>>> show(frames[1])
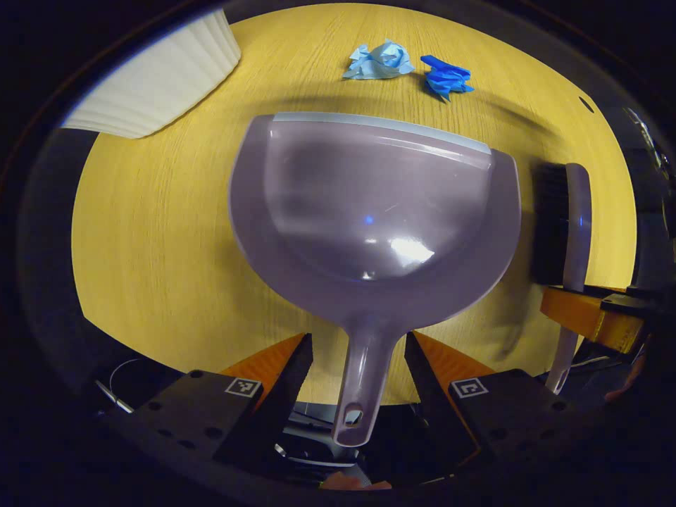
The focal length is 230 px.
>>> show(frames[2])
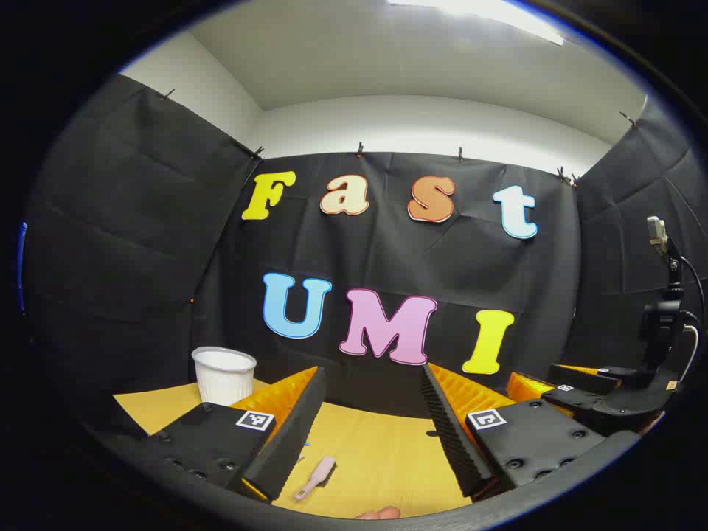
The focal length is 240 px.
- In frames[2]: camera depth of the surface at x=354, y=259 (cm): 103.8
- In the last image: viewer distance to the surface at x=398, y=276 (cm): 97.7
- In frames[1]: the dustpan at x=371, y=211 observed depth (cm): 14.7
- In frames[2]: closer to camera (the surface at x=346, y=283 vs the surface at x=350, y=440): surface at x=350, y=440
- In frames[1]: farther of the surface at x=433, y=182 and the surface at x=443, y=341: surface at x=443, y=341
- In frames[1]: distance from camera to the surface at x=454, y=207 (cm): 14.1
